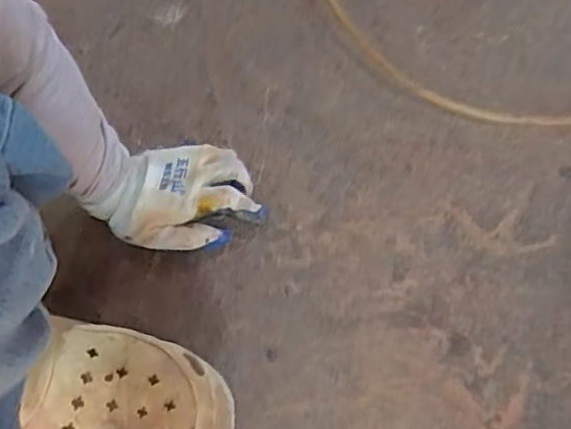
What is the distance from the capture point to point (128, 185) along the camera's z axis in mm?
534

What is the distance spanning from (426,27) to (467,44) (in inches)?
1.83

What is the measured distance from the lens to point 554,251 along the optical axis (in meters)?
0.55

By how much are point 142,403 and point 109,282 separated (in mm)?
142

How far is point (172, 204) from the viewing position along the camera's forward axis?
0.55 meters

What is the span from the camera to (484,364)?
1.690 feet

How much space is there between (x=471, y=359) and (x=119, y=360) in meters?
0.28

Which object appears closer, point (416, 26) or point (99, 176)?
point (99, 176)

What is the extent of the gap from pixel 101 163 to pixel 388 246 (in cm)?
25.7

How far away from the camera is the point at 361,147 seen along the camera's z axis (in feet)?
1.96

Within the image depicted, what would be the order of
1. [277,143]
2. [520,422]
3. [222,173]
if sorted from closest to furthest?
[520,422]
[222,173]
[277,143]

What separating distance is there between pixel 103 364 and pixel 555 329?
1.177ft

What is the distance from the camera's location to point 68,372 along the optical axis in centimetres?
45.5

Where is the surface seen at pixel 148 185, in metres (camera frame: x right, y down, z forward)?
(-0.124, -0.027, 0.566)

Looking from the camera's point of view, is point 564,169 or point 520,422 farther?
point 564,169

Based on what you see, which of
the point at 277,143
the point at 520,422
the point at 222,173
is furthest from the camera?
the point at 277,143

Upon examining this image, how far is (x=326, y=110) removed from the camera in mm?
610

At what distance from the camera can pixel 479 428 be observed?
0.50 meters

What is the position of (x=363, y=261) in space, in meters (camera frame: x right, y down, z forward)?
(0.068, 0.041, 0.556)

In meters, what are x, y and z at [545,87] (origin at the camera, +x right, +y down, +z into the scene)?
(0.253, -0.124, 0.602)

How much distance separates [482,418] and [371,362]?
9.4 centimetres

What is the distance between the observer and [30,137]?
9.98 inches
